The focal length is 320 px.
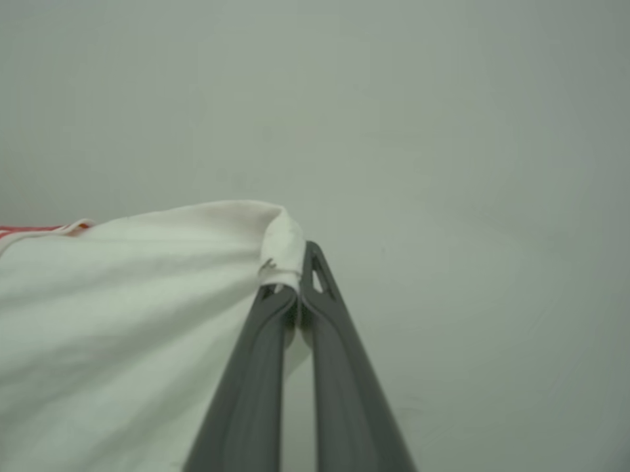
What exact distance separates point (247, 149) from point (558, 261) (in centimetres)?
47.5

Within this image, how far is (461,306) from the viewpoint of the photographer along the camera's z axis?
0.483 metres

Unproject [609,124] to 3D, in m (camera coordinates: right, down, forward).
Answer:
(0.369, -0.139, 0.407)

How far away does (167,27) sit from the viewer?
1.191 ft

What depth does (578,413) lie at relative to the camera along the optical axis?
1.918 feet

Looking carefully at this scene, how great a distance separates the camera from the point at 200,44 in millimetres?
375

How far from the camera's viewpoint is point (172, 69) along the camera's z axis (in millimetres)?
355

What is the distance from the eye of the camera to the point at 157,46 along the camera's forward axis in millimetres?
352

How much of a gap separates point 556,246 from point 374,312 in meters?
0.283

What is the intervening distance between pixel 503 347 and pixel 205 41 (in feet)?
2.003

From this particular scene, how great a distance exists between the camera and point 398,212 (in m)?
0.429

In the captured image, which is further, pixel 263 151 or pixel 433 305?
pixel 433 305

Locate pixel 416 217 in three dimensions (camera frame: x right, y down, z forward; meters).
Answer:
(0.135, -0.025, 0.435)

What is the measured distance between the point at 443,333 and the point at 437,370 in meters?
0.066

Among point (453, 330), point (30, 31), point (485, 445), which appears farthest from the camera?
point (485, 445)

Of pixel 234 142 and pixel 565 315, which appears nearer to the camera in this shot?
pixel 234 142

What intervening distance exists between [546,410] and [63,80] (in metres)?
0.867

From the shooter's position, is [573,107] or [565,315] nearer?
[573,107]

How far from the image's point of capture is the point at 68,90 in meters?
0.329

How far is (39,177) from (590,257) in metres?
0.755

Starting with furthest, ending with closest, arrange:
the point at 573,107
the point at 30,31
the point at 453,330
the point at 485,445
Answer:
the point at 485,445 > the point at 453,330 > the point at 573,107 > the point at 30,31

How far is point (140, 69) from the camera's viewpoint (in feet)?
1.123

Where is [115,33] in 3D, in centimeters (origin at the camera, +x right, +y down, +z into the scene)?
(-22.3, -22.8, 33.5)
